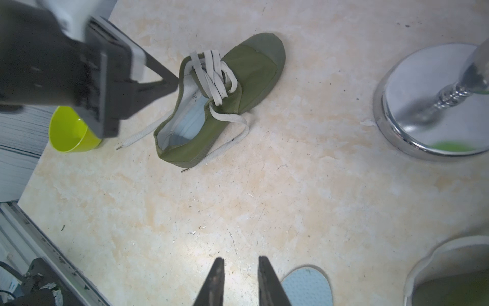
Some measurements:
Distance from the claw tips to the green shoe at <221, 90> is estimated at 20.9 cm.
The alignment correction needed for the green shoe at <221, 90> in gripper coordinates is 3.1 cm left and 6.1 cm up.
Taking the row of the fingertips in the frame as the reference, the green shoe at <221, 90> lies above it.
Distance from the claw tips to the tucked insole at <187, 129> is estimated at 26.2 cm.
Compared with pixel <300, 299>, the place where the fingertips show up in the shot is higher.
